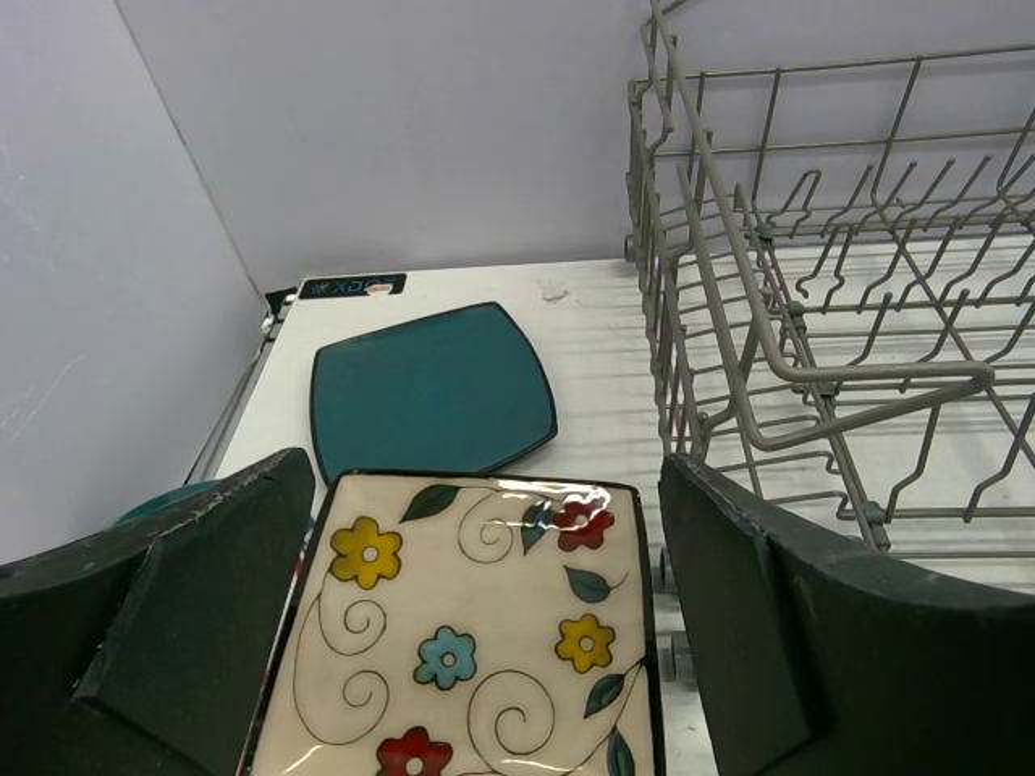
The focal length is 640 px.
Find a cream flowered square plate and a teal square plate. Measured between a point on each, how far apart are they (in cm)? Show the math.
Cream flowered square plate: at (471, 632), depth ≈ 36.7 cm
Teal square plate: at (434, 396), depth ≈ 50.2 cm
Difference in the image plane ≈ 14.1 cm
Depth difference = 50.2 - 36.7 = 13.5 cm
Total distance = sqrt(difference in the image plane^2 + depth difference^2) = sqrt(14.1^2 + 13.5^2) = 19.5 cm
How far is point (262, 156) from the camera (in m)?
0.573
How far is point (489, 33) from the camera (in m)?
0.494
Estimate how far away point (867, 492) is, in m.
0.410
